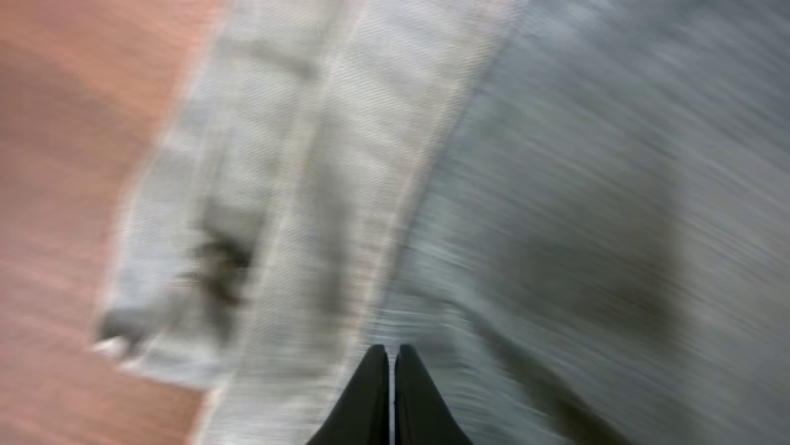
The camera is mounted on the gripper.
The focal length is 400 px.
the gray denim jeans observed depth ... 5 inches
